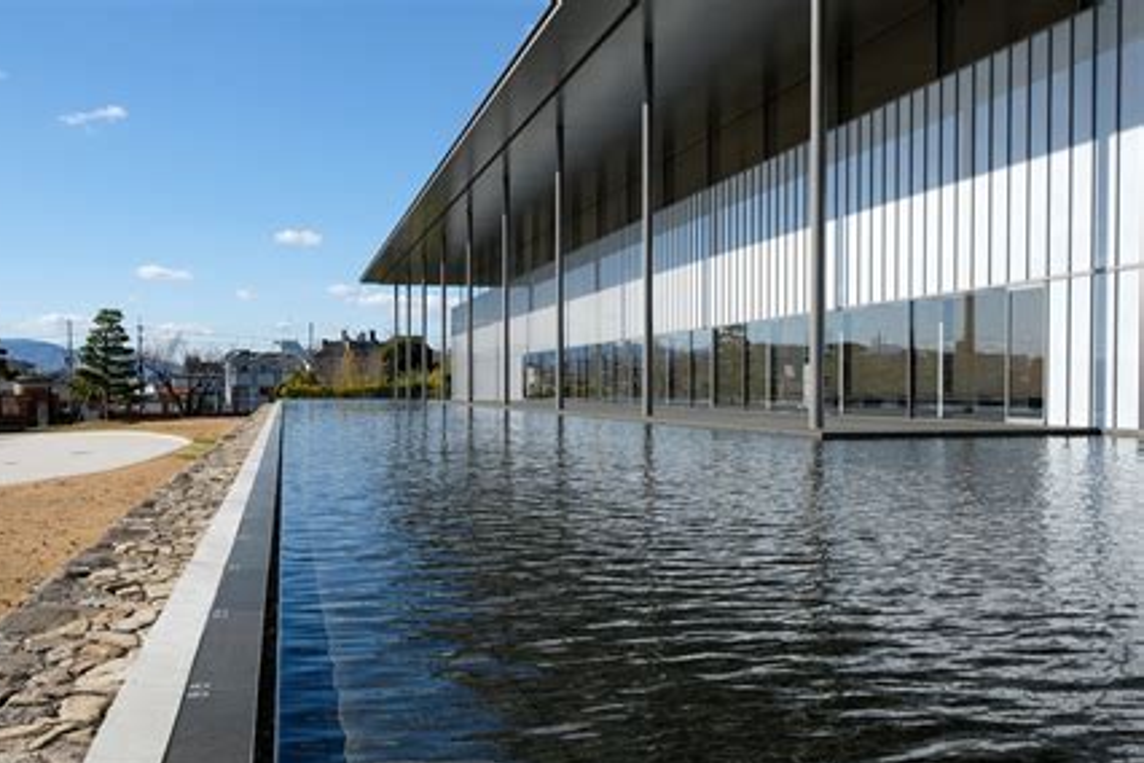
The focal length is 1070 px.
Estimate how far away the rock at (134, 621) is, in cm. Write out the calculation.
Edges: (113, 630), (155, 612)
Physical size ~ 17.7 cm
Size in pixels = sqrt((155 - 113)**2 + (630 - 612)**2) = 46 px
Depth = focal length * physical size / size in pixels = 1070 * 17.7 / 46 = 411.7 cm
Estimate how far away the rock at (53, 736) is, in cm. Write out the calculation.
Edges: (28, 748), (73, 722)
Physical size ~ 13.4 cm
Size in pixels = sqrt((73 - 28)**2 + (748 - 722)**2) = 52 px
Depth = focal length * physical size / size in pixels = 1070 * 13.4 / 52 = 275.7 cm
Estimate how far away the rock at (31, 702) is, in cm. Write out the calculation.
Edges: (7, 717), (47, 693)
Physical size ~ 13.5 cm
Size in pixels = sqrt((47 - 7)**2 + (717 - 693)**2) = 47 px
Depth = focal length * physical size / size in pixels = 1070 * 13.5 / 47 = 307.3 cm
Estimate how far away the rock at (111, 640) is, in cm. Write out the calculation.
Edges: (89, 636), (139, 643)
Physical size ~ 18.1 cm
Size in pixels = sqrt((139 - 89)**2 + (643 - 636)**2) = 50 px
Depth = focal length * physical size / size in pixels = 1070 * 18.1 / 50 = 387.3 cm
